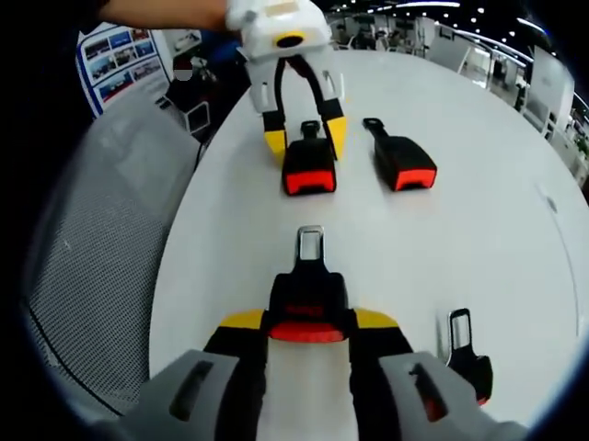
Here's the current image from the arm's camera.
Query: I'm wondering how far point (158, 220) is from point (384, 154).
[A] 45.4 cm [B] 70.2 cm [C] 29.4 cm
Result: [C] 29.4 cm
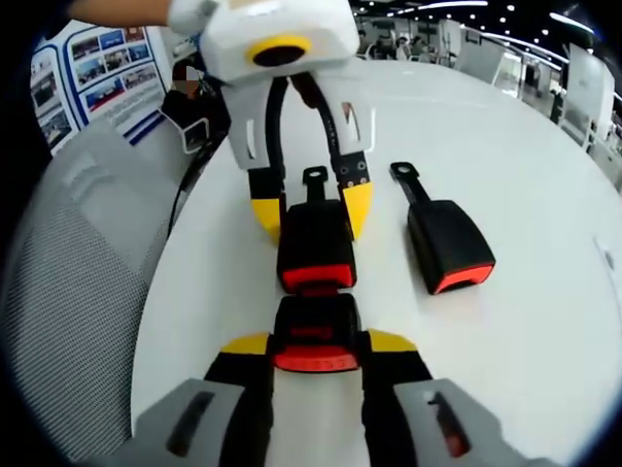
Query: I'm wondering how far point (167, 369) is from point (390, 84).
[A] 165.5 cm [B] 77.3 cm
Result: [B] 77.3 cm
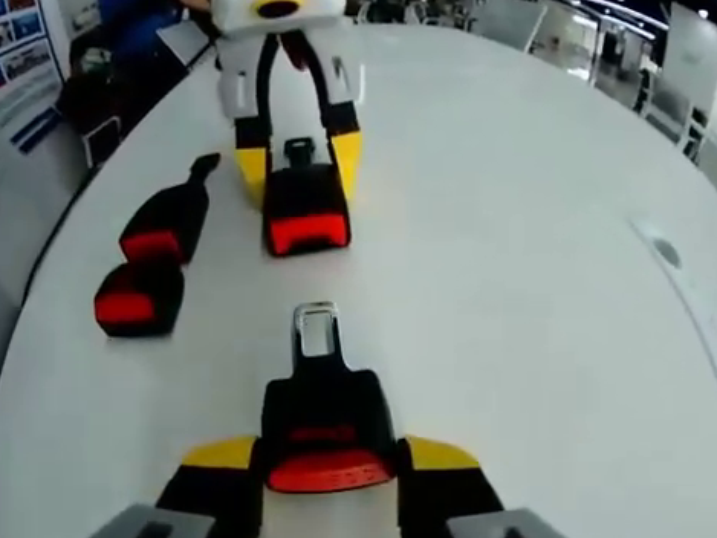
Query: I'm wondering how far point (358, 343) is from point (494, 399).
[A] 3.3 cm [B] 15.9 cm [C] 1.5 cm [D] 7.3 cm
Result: [D] 7.3 cm
